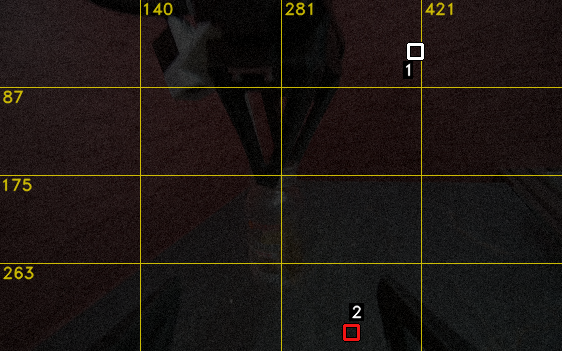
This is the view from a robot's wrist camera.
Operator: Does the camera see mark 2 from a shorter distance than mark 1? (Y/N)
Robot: Y
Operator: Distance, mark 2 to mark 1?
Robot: I'd say 0.576 meters.
